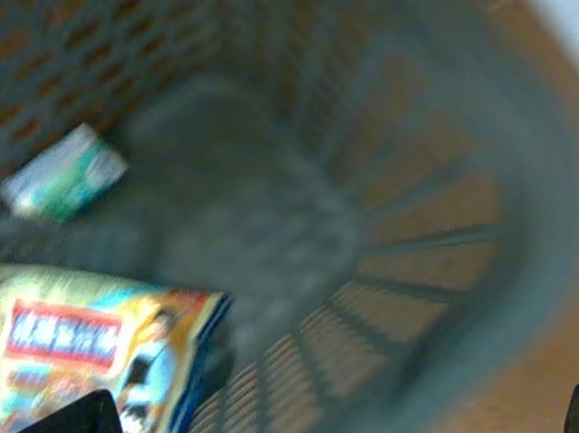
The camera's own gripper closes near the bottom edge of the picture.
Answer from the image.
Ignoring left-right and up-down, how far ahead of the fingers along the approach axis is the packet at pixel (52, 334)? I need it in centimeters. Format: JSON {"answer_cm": 21.1}
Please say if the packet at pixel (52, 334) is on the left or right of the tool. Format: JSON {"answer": "left"}
